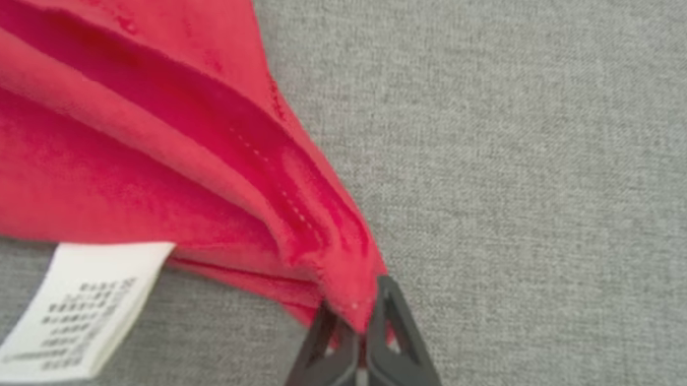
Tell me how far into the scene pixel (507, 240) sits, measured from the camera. About 5.1in.
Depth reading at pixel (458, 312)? About 4.8in.
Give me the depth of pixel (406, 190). About 5.3in.
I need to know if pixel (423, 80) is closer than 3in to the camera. No.
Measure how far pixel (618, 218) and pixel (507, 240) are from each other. About 1.3in.
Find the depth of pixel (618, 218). About 5.3in.
